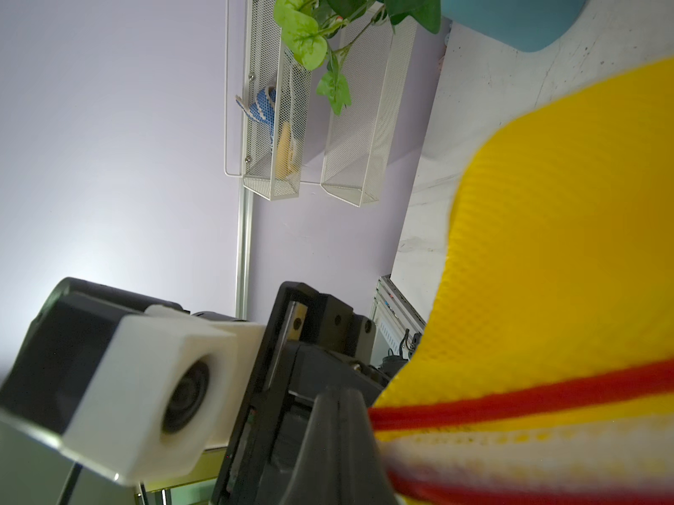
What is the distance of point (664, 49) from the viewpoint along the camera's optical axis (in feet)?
0.925

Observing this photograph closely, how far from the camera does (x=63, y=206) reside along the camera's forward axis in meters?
0.538

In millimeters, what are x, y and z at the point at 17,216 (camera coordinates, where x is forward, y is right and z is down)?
(526, -599, -62)

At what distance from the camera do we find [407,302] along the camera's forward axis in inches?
28.92

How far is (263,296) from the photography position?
0.752 meters

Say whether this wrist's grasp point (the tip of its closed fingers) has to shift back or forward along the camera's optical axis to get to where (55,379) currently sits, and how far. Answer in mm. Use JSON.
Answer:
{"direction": "back", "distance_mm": 30}

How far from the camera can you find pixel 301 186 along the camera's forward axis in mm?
652

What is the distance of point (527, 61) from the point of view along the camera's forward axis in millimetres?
419

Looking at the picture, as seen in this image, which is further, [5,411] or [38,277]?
[38,277]

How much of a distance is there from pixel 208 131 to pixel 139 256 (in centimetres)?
29.9

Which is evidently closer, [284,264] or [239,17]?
[239,17]

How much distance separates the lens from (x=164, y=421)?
0.236ft

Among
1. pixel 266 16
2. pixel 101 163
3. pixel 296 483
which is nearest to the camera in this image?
pixel 296 483

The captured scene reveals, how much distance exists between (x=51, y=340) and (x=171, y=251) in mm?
640

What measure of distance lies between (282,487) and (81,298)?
0.100 meters

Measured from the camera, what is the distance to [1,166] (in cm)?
48.8

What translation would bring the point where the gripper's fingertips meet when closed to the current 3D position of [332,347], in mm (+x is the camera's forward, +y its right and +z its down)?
(70, -3, 3)

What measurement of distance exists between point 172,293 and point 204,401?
27.11 inches

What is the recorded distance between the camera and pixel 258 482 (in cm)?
11.9

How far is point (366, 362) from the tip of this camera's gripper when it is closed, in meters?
0.087

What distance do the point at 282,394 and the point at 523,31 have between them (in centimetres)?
48.4

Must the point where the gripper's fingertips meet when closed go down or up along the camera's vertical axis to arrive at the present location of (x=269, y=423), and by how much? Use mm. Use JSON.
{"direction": "down", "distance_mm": 21}

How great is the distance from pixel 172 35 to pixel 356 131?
14.00 inches

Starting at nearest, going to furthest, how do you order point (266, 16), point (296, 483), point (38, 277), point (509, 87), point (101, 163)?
point (296, 483) → point (509, 87) → point (266, 16) → point (101, 163) → point (38, 277)

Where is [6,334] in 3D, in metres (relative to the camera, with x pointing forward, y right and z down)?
(0.612, -0.714, 0.165)

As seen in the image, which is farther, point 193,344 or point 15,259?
point 15,259

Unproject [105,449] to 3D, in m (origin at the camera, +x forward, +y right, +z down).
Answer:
(0.063, -0.051, 0.040)
